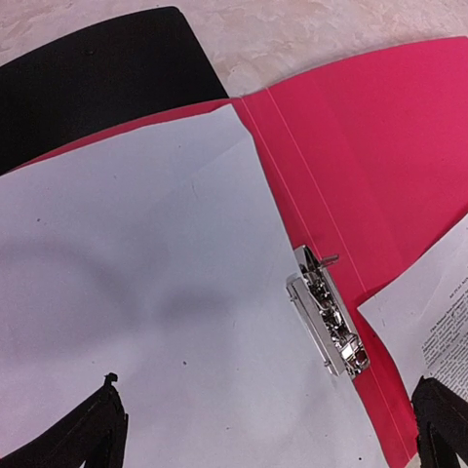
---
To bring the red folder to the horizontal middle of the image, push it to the left.
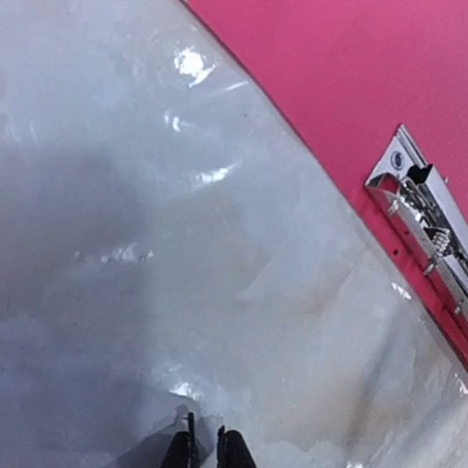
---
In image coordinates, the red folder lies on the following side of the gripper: right.
